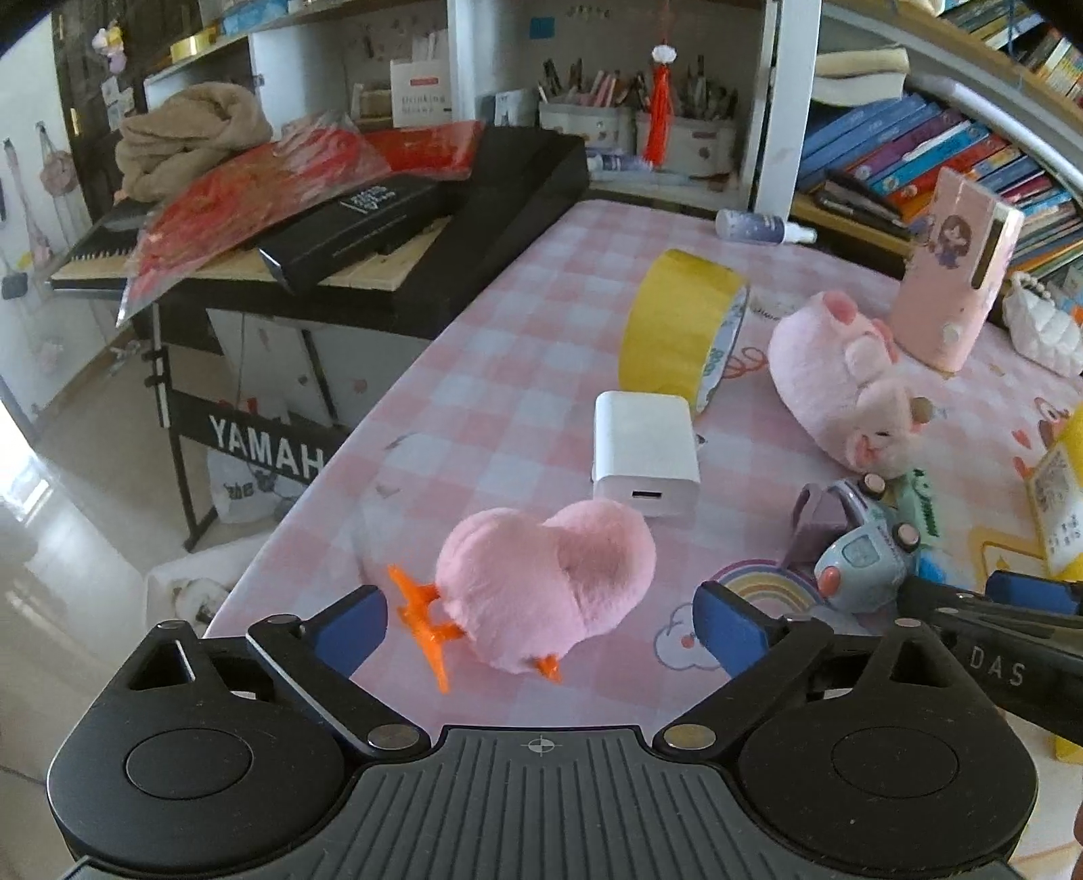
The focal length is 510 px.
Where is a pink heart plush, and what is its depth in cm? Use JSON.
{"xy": [528, 587], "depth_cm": 15.5}
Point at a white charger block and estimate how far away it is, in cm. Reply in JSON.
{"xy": [644, 438], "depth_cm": 21.3}
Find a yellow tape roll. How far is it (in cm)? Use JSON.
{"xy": [690, 304], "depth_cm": 21.7}
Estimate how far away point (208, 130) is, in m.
0.56
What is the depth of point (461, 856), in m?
0.04
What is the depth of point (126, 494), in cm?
117.7
